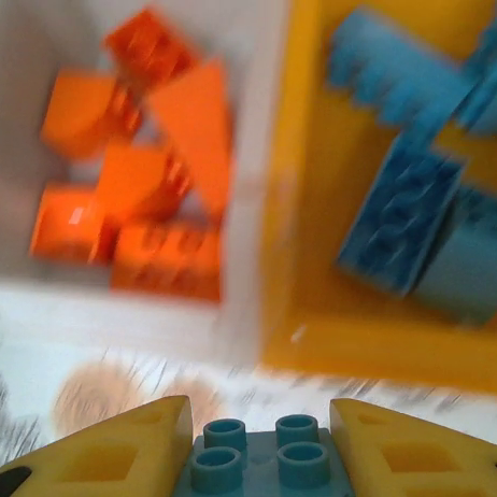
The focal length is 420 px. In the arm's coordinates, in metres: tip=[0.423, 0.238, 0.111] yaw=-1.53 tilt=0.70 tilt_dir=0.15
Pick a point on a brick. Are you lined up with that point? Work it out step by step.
Brick: pixel (264, 476)
Going straight down, the gripper lands at: (262, 417)
Offset right in the image ≈ 0.002 m
Offset up in the image ≈ -0.007 m
Image right, in the arm's axes = (cos(yaw), sin(yaw)) = (cos(-1.53), sin(-1.53)) = (0.041, -0.999)
Image up, in the arm's axes = (-sin(yaw), cos(yaw)) = (0.999, 0.041)
Move = offset right · image right + offset up · image up = 0.002 · (0.041, -0.999) + (-0.007) · (0.999, 0.041) = (-0.007, -0.002) m
New position = tip + move = (0.423, 0.238) + (-0.007, -0.002) = (0.416, 0.236) m
Length of the move = √((-0.007)² + (-0.002)²) = 0.007 m
Lined up (within 0.02 m)? 0.007 < 0.02, so yes
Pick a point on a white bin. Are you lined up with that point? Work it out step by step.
White bin: pixel (125, 313)
Going straight down, the gripper lands at: (262, 417)
Offset right in the image ≈ -0.055 m
Offset up in the image ≈ 0.032 m
Image right, in the arm's axes = (cos(yaw), sin(yaw)) = (cos(-1.53), sin(-1.53)) = (0.041, -0.999)
Image up, in the arm's axes = (-sin(yaw), cos(yaw)) = (0.999, 0.041)
Move = offset right · image right + offset up · image up = -0.055 · (0.041, -0.999) + 0.032 · (0.999, 0.041) = (0.030, 0.056) m
New position = tip + move = (0.423, 0.238) + (0.030, 0.056) = (0.453, 0.294) m
Length of the move = √(0.030² + 0.056²) = 0.064 m
Lined up (within 0.02 m)? 0.064 ≥ 0.02, so no
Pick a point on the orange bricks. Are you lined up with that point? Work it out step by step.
Orange bricks: pixel (136, 183)
Going straight down, the gripper lands at: (262, 417)
Offset right in the image ≈ -0.056 m
Offset up in the image ≈ 0.088 m
Image right, in the arm's axes = (cos(yaw), sin(yaw)) = (cos(-1.53), sin(-1.53)) = (0.041, -0.999)
Image up, in the arm's axes = (-sin(yaw), cos(yaw)) = (0.999, 0.041)
Move = offset right · image right + offset up · image up = -0.056 · (0.041, -0.999) + 0.088 · (0.999, 0.041) = (0.086, 0.060) m
New position = tip + move = (0.423, 0.238) + (0.086, 0.060) = (0.509, 0.298) m
Length of the move = √(0.086² + 0.060²) = 0.105 m
Lined up (within 0.02 m)? 0.105 ≥ 0.02, so no
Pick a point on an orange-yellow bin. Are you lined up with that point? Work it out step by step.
Orange-yellow bin: pixel (395, 350)
Going straight down, the gripper lands at: (262, 417)
Offset right in the image ≈ 0.043 m
Offset up in the image ≈ 0.016 m
Image right, in the arm's axes = (cos(yaw), sin(yaw)) = (cos(-1.53), sin(-1.53)) = (0.041, -0.999)
Image up, in the arm's axes = (-sin(yaw), cos(yaw)) = (0.999, 0.041)
Move = offset right · image right + offset up · image up = 0.043 · (0.041, -0.999) + 0.016 · (0.999, 0.041) = (0.018, -0.042) m
New position = tip + move = (0.423, 0.238) + (0.018, -0.042) = (0.441, 0.196) m
Length of the move = √(0.018² + (-0.042)²) = 0.046 m
Lined up (within 0.02 m)? 0.046 ≥ 0.02, so no
